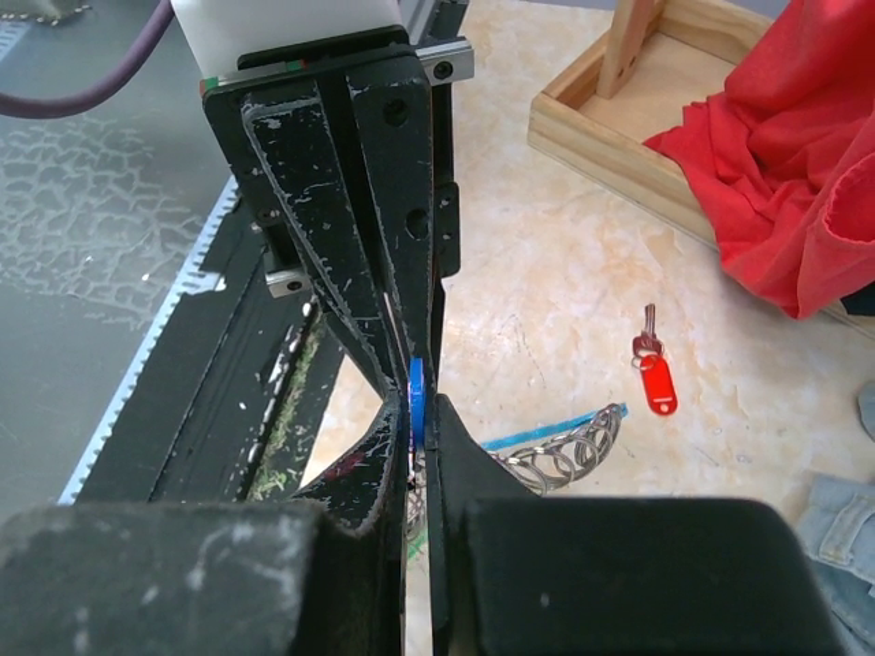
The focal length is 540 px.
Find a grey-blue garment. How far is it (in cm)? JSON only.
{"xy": [837, 526], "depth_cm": 31.1}
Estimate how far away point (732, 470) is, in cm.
38.2
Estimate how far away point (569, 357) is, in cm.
42.7
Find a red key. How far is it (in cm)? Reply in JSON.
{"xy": [654, 368], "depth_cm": 41.9}
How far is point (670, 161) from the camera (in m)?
0.443
